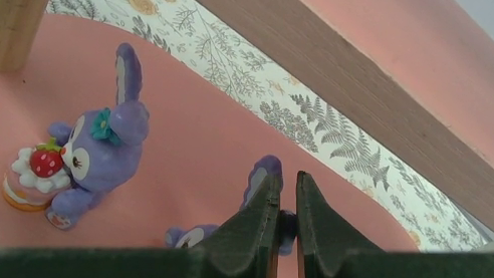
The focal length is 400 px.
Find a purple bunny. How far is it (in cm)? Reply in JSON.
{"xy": [102, 146], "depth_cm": 15.9}
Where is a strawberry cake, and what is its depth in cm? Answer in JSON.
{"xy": [35, 177], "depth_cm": 16.6}
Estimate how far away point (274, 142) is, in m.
0.32
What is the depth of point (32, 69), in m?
0.22
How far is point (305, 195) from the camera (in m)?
0.11
